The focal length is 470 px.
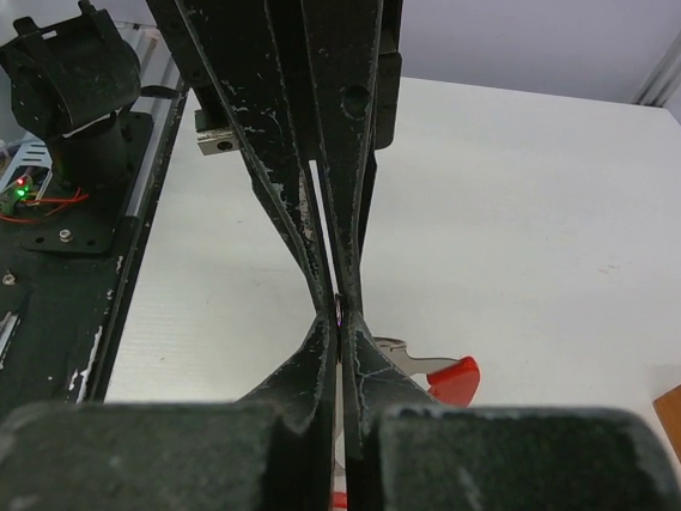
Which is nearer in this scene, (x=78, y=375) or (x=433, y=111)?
(x=78, y=375)

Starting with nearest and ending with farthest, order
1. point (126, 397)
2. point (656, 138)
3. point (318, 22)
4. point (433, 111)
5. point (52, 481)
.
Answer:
1. point (52, 481)
2. point (318, 22)
3. point (126, 397)
4. point (433, 111)
5. point (656, 138)

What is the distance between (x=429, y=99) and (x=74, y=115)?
435 mm

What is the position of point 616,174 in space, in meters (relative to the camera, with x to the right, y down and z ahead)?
(0.349, -0.103, 0.582)

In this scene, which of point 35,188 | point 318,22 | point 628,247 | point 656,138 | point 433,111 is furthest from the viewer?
point 656,138

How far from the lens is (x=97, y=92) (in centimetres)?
35.0

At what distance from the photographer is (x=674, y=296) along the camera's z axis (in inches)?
18.06

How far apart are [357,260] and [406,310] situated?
263 millimetres

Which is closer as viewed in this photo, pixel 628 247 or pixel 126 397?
pixel 126 397

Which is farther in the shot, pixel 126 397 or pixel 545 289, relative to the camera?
pixel 545 289

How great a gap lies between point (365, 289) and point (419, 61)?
43.7 cm

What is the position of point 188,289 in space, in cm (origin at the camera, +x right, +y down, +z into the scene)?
(-12.6, 2.8, 38.7)

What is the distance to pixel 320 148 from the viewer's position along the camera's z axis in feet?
0.44

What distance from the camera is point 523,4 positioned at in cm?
64.0

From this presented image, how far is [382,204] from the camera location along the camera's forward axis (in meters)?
0.48

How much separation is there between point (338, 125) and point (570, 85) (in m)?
0.75

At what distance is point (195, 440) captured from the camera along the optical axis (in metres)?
0.03

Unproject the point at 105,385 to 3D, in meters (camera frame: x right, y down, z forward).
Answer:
(-0.165, 0.092, 0.327)

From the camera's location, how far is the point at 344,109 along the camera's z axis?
0.13 metres

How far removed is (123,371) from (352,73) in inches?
11.67

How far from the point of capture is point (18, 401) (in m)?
0.31

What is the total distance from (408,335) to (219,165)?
0.858ft

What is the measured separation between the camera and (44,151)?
1.531 feet
